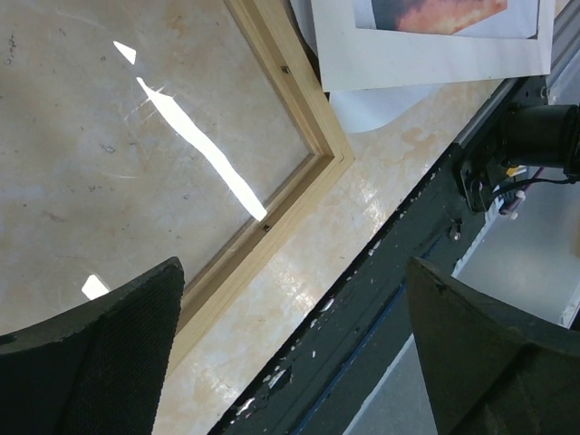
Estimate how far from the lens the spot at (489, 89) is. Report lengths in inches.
15.7
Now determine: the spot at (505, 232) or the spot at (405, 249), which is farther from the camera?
spot at (505, 232)
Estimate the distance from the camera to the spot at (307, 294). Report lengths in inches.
11.4
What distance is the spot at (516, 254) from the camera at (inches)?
20.3
